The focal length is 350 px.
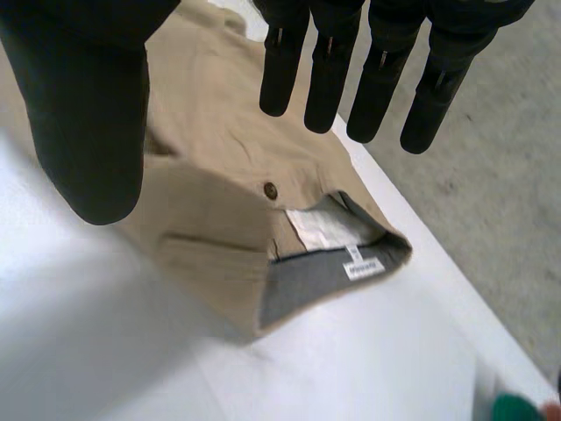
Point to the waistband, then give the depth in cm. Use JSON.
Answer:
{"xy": [302, 284], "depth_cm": 29.2}

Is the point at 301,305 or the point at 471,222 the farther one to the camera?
the point at 471,222

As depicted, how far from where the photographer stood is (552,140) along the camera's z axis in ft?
1.684

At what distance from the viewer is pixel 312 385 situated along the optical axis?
0.784 feet

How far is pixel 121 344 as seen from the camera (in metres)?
0.179

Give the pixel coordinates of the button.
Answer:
(271, 189)

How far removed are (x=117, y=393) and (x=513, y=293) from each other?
62.7cm

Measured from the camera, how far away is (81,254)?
19.2cm

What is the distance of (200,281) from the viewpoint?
0.763ft

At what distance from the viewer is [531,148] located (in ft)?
1.738

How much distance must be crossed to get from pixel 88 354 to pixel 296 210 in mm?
230

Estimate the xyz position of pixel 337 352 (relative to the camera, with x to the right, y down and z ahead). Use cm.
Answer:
(4.8, 11.5, 27.3)

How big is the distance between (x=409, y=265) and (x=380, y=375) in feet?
0.680

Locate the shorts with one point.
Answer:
[219,132]

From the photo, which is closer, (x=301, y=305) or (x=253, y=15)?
(x=301, y=305)

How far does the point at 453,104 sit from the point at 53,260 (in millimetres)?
614

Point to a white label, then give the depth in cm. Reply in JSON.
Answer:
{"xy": [366, 266], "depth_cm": 37.3}

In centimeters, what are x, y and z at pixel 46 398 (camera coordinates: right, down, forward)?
(-10.0, 8.3, 14.9)

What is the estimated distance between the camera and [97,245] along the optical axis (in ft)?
0.660

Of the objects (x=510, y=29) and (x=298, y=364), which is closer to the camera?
(x=298, y=364)

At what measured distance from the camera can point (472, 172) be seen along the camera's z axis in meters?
0.583
